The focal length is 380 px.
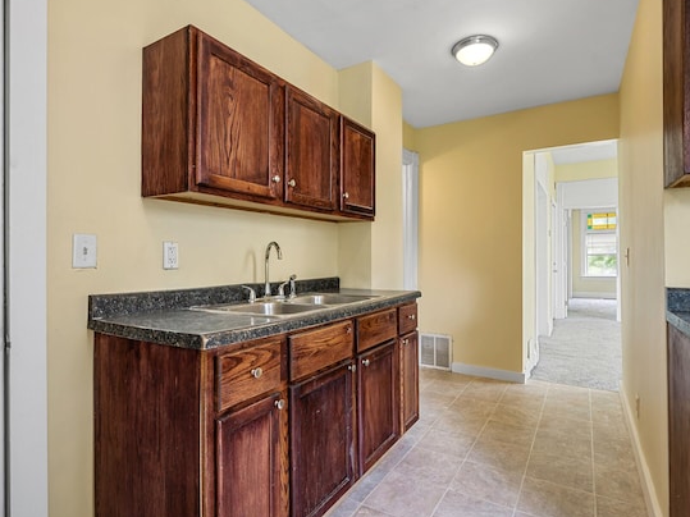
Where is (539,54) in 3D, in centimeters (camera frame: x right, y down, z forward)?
(136, -142, 259)

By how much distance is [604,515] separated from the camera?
171cm

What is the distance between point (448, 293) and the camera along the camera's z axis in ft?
12.9

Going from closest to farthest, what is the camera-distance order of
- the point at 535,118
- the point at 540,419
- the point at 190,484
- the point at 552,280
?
the point at 190,484, the point at 540,419, the point at 535,118, the point at 552,280

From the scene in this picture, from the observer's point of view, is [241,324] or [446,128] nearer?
[241,324]

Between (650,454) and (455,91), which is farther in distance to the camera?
(455,91)

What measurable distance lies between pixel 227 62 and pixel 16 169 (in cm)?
85

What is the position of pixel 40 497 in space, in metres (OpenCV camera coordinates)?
(-1.01, 0.80, 1.34)

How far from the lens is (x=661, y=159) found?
1.48 metres

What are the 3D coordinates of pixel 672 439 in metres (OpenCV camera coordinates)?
(1.23, 0.68, 1.39)

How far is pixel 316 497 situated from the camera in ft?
5.29

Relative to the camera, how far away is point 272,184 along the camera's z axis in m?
1.87

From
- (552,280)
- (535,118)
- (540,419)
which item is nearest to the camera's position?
(540,419)

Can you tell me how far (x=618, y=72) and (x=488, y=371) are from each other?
274cm

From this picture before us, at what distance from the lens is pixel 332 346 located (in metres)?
1.70

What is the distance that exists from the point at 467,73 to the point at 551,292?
4.49 metres

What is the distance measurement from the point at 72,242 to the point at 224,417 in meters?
0.85

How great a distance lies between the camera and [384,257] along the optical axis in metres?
2.89

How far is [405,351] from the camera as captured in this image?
2.38m

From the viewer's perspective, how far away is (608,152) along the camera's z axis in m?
5.57

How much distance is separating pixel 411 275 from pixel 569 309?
19.2 ft

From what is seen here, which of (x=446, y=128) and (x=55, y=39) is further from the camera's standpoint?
(x=446, y=128)

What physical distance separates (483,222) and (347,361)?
97.7 inches
